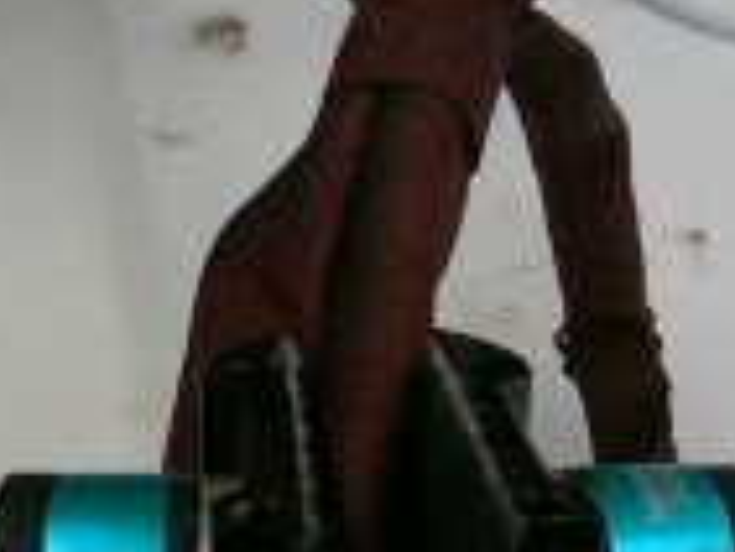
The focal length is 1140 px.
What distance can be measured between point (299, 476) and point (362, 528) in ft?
0.05

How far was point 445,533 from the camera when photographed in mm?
90

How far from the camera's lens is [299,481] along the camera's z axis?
80 mm

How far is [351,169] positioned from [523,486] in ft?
0.10

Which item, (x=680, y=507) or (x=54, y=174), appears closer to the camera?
(x=680, y=507)

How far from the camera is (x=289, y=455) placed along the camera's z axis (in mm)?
83

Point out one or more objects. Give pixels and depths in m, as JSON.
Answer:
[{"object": "cloth", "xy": [403, 158], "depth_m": 0.095}]

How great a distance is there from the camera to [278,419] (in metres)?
0.09

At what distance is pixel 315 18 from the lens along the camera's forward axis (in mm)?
358

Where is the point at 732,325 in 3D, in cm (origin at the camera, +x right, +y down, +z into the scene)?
(7.7, 1.1, 25.2)

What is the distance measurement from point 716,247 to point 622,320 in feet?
0.41

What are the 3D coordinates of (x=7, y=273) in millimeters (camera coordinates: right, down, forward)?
(-88, -1, 270)

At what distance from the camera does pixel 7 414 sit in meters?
0.23

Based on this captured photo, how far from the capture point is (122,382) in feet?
0.79

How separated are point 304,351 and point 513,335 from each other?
0.515ft

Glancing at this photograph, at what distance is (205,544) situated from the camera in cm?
7.9
